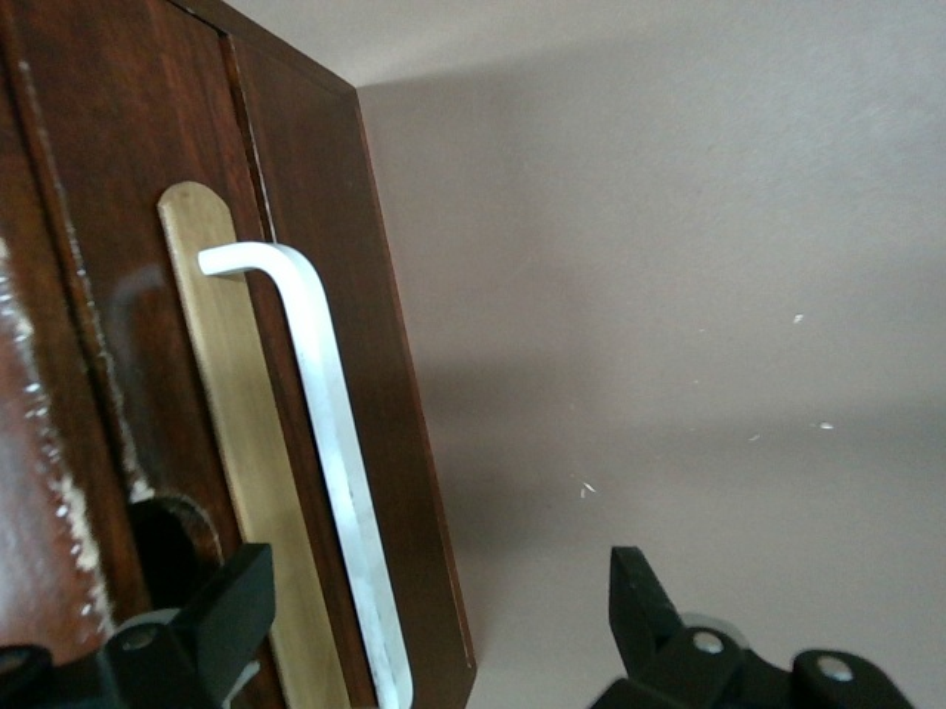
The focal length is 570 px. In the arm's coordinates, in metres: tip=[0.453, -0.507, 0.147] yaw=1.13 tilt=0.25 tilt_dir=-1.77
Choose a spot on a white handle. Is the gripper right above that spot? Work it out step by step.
White handle: at (284, 265)
Where the gripper would land: (528, 432)
Error right in the picture ~ -0.044 m
Error up in the picture ~ 0.090 m
Picture right, in the arm's axes = (cos(yaw), sin(yaw)) = (cos(1.13), sin(1.13)) = (0.427, 0.904)
Picture up, in the arm's axes = (-sin(yaw), cos(yaw)) = (-0.904, 0.427)
Move = error right * picture right + error up * picture up = -0.044 * (0.427, 0.904) + 0.090 * (-0.904, 0.427) = (-0.100, -0.001) m
New position = tip + move = (0.453, -0.507) + (-0.100, -0.001) = (0.353, -0.508) m
Distance to move = sqrt((-0.100)**2 + (-0.001)**2) = 0.100 m
Lined up (within 0.02 m)? 0.100 >= 0.02, so no
